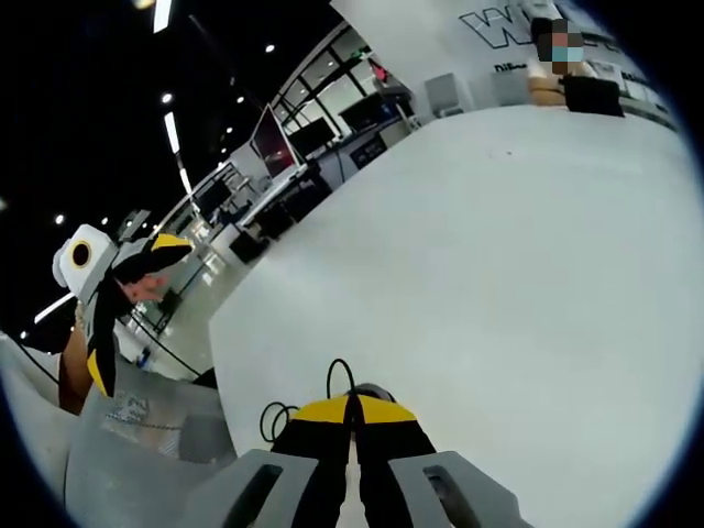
(1) Camera distance of point (262, 146) (centimeters)?
Solution: 73.7
(2) How far does the camera sit from point (215, 166) (centimeters)?
Solution: 391.7
(3) Which is the far one, point (279, 288) or point (355, 106)?
Solution: point (355, 106)
(4) How far off is point (525, 359) from whoever took this picture (centimeters)?
Solution: 11.6
(5) the camera and point (402, 327) less than 8 cm apart?
Solution: no
(6) How far away does point (353, 219) sit from the point where this was shot (centimeters)?
Solution: 41.5
(7) Based on this photo, what's the distance between point (353, 219) and point (262, 146) (centimeters)?
Solution: 62.5
